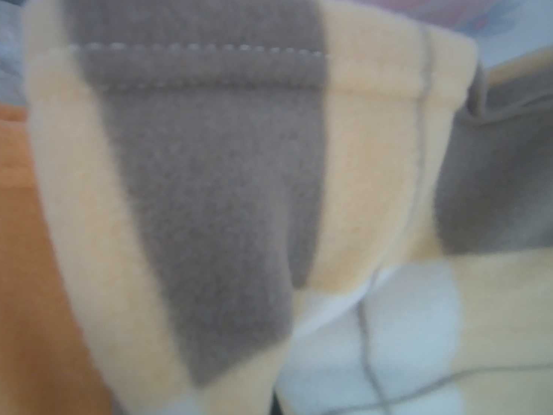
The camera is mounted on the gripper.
Question: More than 15 cm between the camera and the spot at (377, 326)?
Answer: No.

Question: Depth check: which is nearer the camera, the spot at (4, 43) or the spot at (444, 258)?
Answer: The spot at (444, 258).

Question: Given 5 cm, is the spot at (8, 53) nearer the camera than that?
Answer: No.

Question: distance camera the spot at (444, 9)
Answer: Approximately 21.2 cm.

Question: Is the spot at (377, 404) out past 17 cm from the camera?
Answer: No.

Question: What's the distance between the spot at (4, 43) and the spot at (444, 258)?
Answer: Approximately 23.1 cm.

Question: Estimate the true distance between the spot at (377, 404) and the spot at (444, 9).
Answer: Approximately 25.0 cm.

Question: How far does the spot at (420, 155) lie from the point of view of this shot?
Answer: Approximately 6.8 cm.

